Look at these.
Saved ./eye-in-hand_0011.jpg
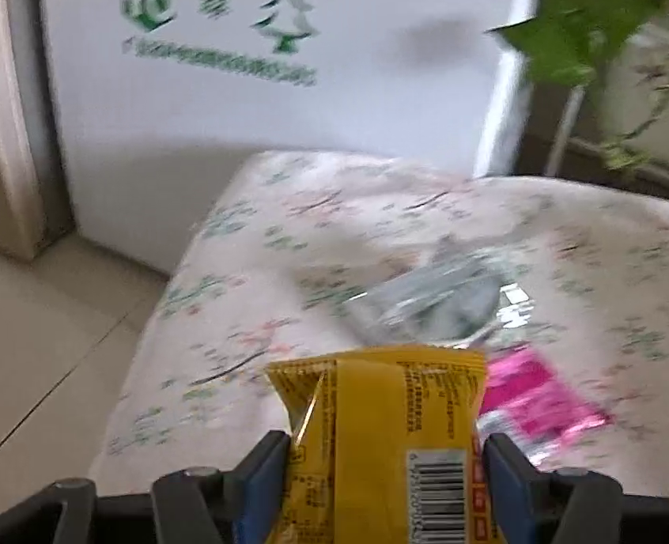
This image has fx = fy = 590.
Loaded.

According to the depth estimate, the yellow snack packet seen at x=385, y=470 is 13cm from the camera.
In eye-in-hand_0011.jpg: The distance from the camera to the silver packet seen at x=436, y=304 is 31cm.
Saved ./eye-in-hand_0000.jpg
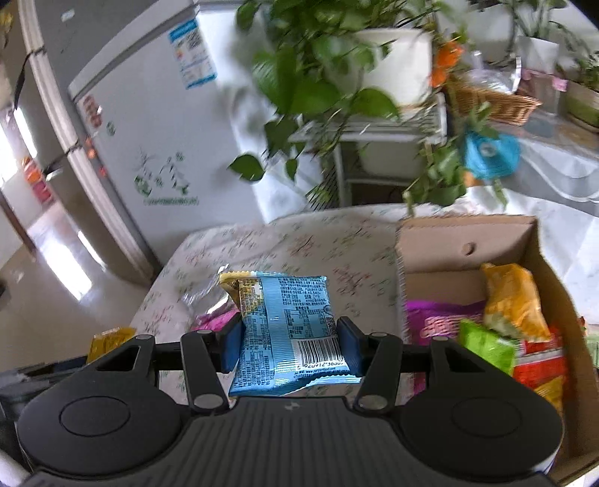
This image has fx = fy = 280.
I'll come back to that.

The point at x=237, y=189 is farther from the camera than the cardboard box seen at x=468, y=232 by 21cm.
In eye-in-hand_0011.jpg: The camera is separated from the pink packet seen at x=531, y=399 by 28cm.
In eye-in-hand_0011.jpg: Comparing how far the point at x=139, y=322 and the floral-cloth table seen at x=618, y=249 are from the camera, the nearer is the floral-cloth table seen at x=618, y=249.
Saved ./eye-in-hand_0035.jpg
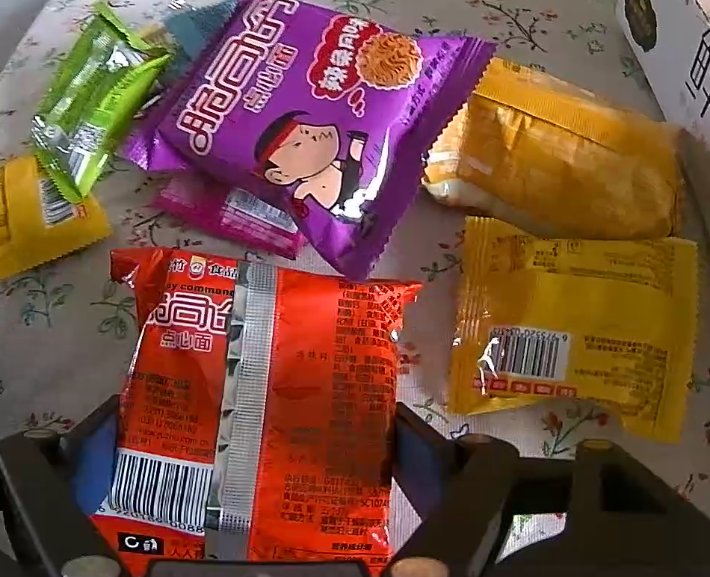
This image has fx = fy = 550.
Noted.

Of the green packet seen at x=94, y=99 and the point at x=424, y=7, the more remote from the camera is the point at x=424, y=7.
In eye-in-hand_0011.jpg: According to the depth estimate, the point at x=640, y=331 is 35cm from the camera.
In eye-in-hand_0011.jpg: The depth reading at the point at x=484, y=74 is 42cm.
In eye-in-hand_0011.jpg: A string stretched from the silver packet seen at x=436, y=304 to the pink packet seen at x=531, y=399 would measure 7cm.
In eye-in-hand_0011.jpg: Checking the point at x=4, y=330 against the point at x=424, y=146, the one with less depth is the point at x=424, y=146.
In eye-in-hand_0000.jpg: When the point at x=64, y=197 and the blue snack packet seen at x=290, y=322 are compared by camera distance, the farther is the point at x=64, y=197.
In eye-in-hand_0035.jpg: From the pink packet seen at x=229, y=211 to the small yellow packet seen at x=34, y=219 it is 9cm.
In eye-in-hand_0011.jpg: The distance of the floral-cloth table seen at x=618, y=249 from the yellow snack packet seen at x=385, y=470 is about 37cm.
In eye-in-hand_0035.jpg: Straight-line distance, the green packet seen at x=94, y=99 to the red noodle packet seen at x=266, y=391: 16cm.
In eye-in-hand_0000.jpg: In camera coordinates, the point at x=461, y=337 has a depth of 21cm.
